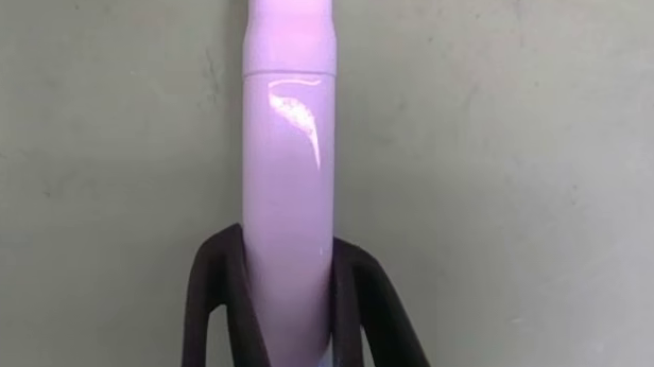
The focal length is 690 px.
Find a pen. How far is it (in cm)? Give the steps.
Pixel: (288, 178)
Edge pixels: (243, 234), (332, 235)
Size in pixels = sqrt((332 - 243)**2 + (235 - 234)**2) = 89 px
True size ~ 1.9 cm
Distance = focal length * true size / size in pixels = 690 * 1.9 / 89 = 14.7 cm
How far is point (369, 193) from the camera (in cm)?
12.9
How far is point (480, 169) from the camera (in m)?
0.13
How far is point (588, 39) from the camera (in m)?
0.12
